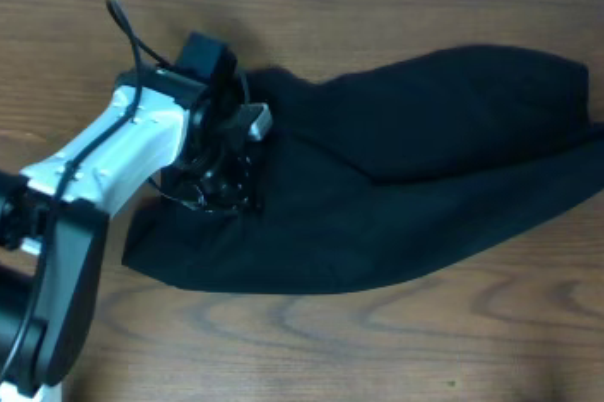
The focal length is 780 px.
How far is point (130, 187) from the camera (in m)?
0.597
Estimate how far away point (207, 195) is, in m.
0.817
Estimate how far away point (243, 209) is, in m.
0.835
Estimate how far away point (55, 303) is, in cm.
48.7
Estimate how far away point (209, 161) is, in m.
0.773
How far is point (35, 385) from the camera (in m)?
0.519
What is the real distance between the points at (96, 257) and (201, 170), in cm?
28.1
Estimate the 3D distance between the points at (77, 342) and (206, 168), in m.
0.282
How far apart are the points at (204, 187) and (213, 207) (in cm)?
4.0
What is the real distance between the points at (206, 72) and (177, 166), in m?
0.096
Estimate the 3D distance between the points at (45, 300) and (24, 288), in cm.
3.1
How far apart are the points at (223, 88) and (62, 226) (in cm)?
32.8
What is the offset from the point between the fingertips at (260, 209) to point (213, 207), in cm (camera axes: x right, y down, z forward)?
-5.3, -0.4, -7.1
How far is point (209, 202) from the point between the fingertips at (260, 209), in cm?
9.8
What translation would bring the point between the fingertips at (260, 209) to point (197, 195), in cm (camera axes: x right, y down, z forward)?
-6.9, -1.6, -7.6
